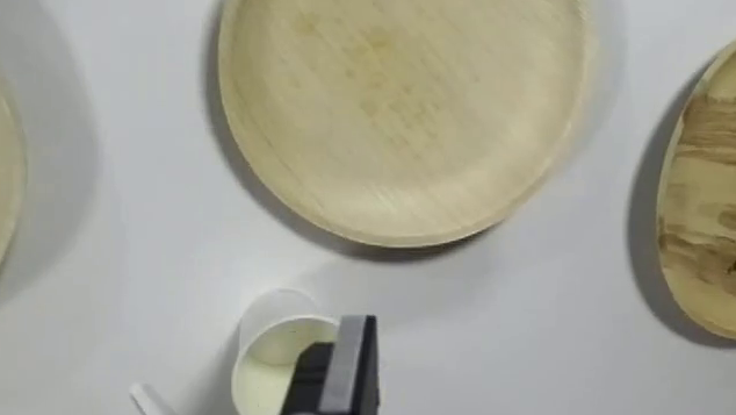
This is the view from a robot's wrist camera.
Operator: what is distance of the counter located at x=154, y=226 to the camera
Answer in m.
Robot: The depth is 0.510 m.
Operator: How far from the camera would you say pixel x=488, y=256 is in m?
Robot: That's 0.570 m.
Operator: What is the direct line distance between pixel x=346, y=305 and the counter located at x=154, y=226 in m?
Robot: Around 0.137 m, point to point.
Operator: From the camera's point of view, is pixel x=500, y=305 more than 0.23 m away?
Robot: yes
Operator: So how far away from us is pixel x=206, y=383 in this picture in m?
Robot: About 0.539 m.
